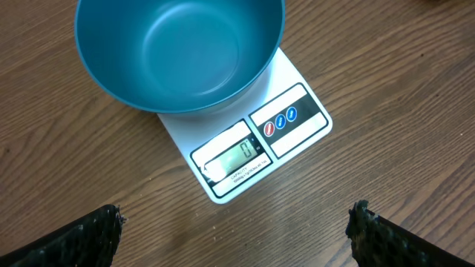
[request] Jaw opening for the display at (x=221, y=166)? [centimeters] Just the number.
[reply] 2.0
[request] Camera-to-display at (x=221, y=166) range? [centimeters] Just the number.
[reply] 24.6
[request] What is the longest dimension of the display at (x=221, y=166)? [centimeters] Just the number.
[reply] 5.4
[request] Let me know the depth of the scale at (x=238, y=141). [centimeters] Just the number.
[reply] 24.9
